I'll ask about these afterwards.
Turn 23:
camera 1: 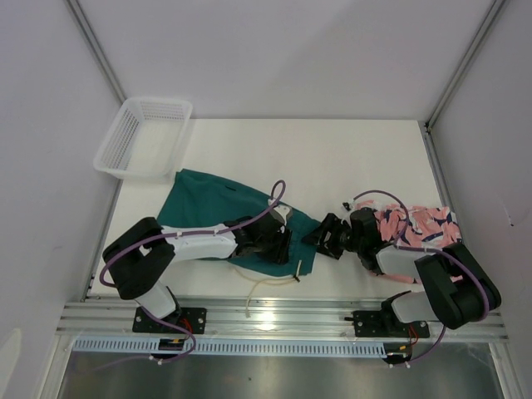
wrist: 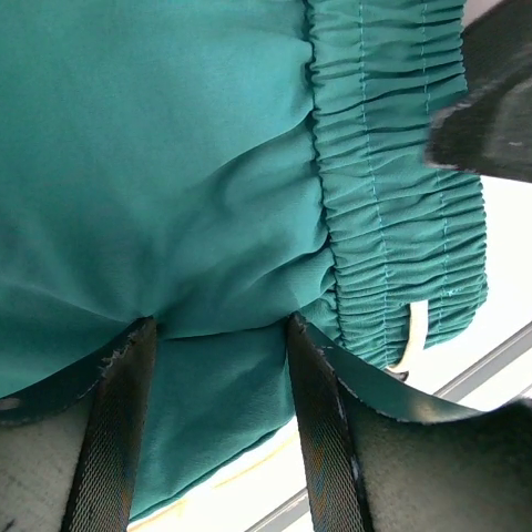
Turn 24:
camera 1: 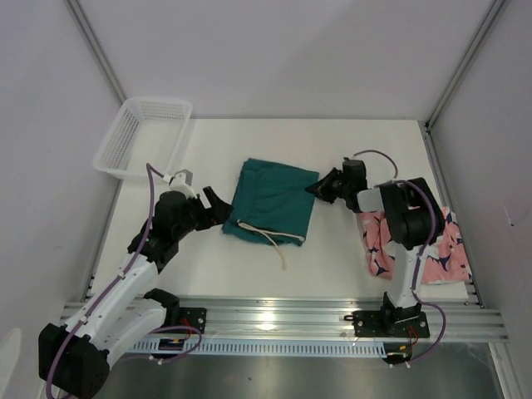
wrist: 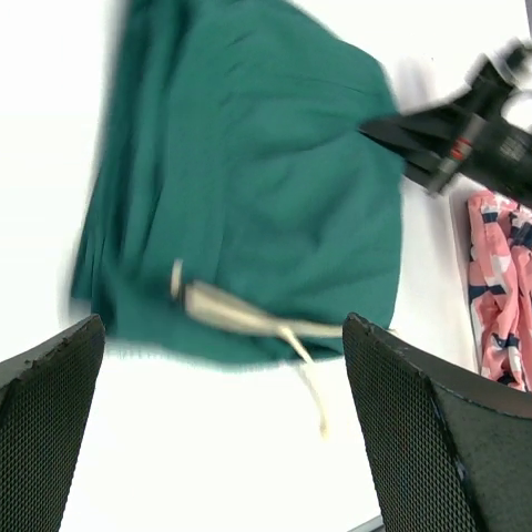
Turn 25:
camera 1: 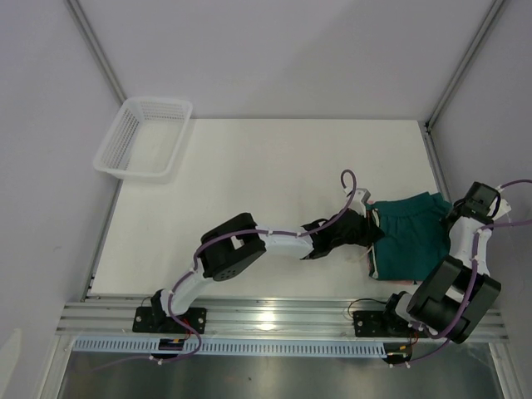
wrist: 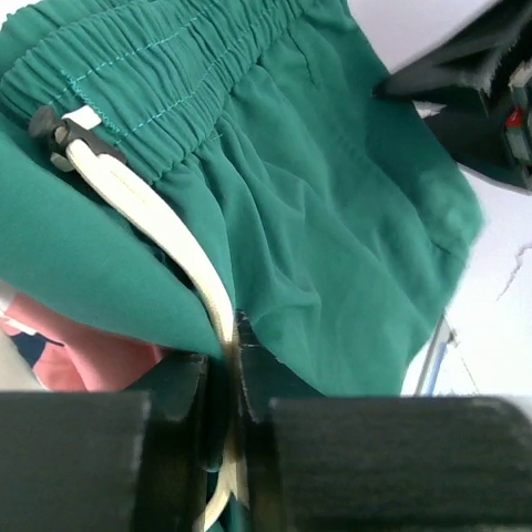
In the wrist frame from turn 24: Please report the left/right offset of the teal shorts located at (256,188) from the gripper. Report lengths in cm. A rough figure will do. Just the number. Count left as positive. -3
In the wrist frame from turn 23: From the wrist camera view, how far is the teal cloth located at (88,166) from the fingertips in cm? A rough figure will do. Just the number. 7
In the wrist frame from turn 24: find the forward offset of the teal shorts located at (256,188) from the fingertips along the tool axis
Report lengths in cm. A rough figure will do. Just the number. 17
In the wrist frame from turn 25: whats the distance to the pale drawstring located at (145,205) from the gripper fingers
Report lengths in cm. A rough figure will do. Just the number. 6
